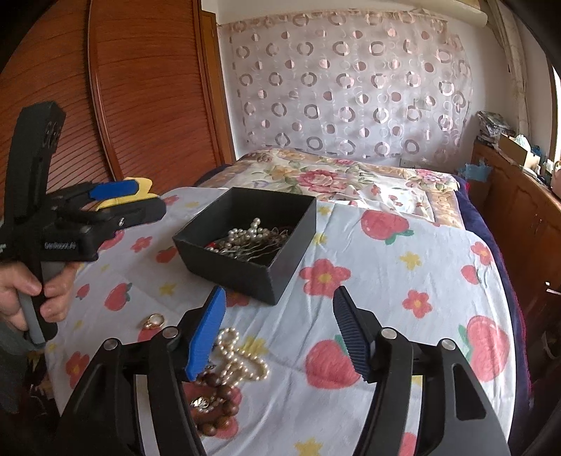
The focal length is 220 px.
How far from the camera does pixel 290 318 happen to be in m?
0.196

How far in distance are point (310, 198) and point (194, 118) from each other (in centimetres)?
112.8

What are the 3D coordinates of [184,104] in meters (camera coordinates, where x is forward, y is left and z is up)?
(0.930, 0.516, 0.718)

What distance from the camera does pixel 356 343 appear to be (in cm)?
7.7

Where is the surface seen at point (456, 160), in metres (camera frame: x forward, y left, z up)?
(1.381, -1.607, 0.692)

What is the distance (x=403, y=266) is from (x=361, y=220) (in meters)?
0.103

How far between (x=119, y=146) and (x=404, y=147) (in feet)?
6.798

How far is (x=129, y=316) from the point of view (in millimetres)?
203

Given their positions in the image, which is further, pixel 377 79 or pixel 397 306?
pixel 377 79

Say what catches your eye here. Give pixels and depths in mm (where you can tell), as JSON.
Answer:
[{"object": "brown wooden bead bracelet", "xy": [217, 403]}, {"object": "pearl necklace", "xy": [245, 231]}, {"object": "pearl strand", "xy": [241, 360]}, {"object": "gold ring", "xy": [153, 321]}, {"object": "wooden sliding door", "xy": [147, 91], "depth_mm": 689}, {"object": "cloth-covered table", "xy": [403, 273], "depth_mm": 219}]

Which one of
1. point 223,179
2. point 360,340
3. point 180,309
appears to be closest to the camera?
point 360,340

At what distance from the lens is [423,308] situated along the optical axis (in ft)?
0.583

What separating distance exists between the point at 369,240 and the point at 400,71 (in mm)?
1873

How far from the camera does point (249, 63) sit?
62.66 inches

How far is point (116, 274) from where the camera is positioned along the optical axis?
26.4 cm

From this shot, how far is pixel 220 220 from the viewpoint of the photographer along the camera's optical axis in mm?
294

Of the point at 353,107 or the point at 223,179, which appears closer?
the point at 223,179

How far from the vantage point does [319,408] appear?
0.125 m
